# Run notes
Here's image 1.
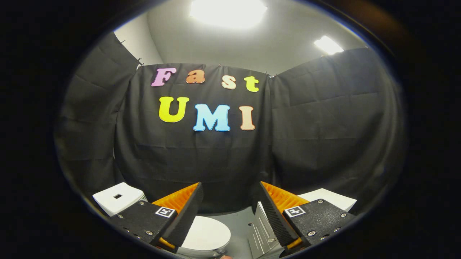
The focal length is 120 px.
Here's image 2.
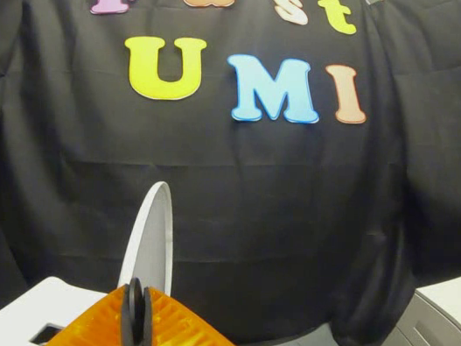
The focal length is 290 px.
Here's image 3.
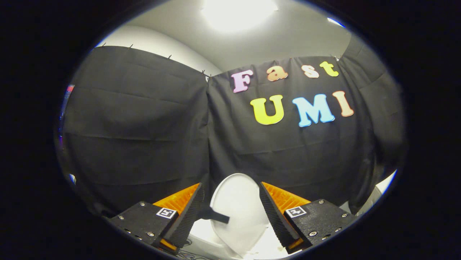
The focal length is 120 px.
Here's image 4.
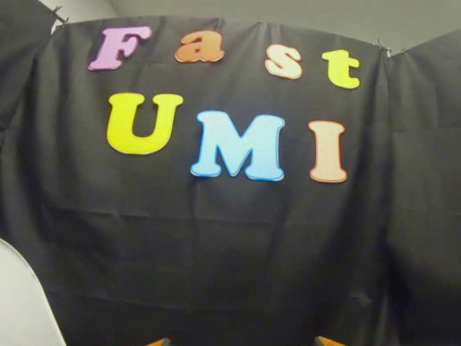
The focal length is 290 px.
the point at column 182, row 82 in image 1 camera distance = 113 cm.
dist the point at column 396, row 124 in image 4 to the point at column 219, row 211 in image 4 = 88 cm.
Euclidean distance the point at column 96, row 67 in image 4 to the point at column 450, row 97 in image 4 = 153 cm.
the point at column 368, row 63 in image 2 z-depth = 124 cm.
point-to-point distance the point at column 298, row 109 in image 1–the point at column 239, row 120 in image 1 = 61 cm.
